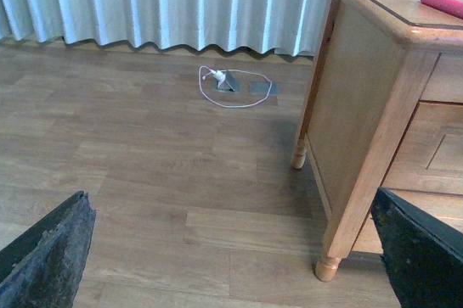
The top drawer at x=447, y=85 is positioned to the gripper's right.
The remaining forward travel before the fingers are even with the top drawer at x=447, y=85 is 31.3 centimeters.
